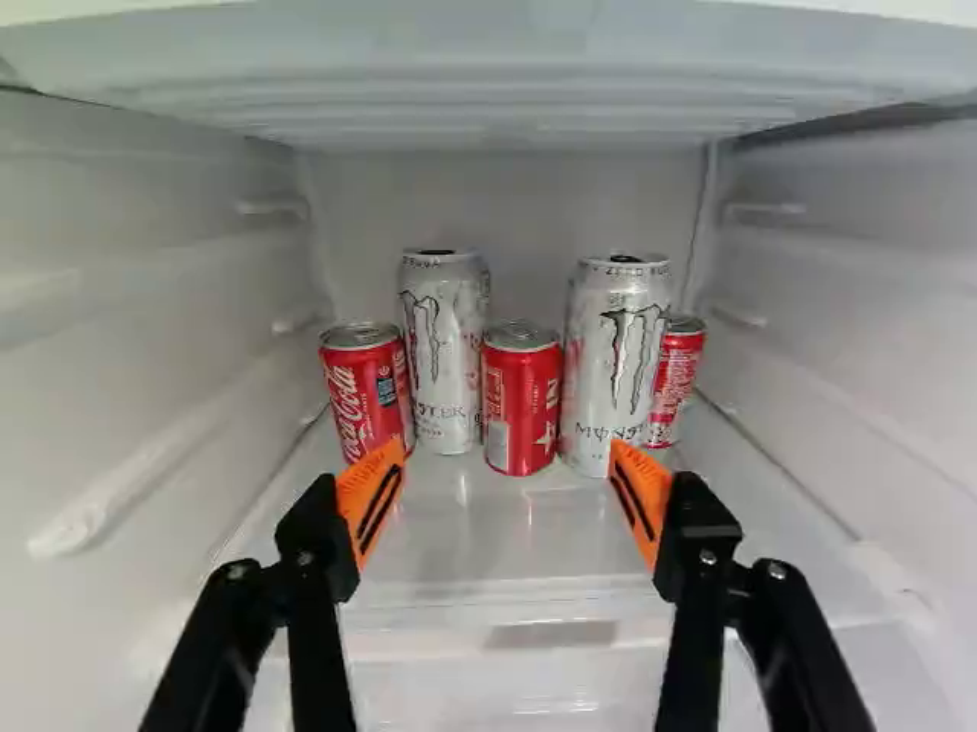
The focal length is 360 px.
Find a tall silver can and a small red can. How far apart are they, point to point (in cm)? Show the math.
Tall silver can: pixel (443, 282), depth ≈ 23.4 cm
Small red can: pixel (521, 351), depth ≈ 23.0 cm
Difference in the image plane ≈ 6.7 cm
Depth difference = 23.4 − 23.0 = 0.4 cm
Straight-line distance = √(difference in the image plane² + depth difference²) = √(6.7² + 0.4²) = 6.7 cm
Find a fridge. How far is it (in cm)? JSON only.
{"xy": [225, 168], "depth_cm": 22.2}
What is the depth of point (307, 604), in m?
0.10
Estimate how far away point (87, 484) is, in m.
0.14
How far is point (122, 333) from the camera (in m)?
0.16
